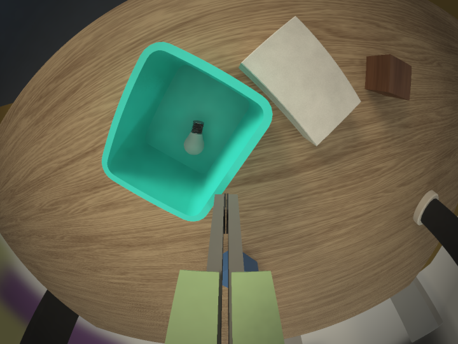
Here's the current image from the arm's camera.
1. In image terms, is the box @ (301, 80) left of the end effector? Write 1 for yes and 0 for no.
0
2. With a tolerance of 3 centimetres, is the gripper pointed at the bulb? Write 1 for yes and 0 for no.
0
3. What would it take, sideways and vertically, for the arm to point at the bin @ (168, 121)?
Move 6.4 centimetres to the left and 5.3 centimetres up to align with the bin.
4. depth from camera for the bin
19.2 centimetres from the camera.
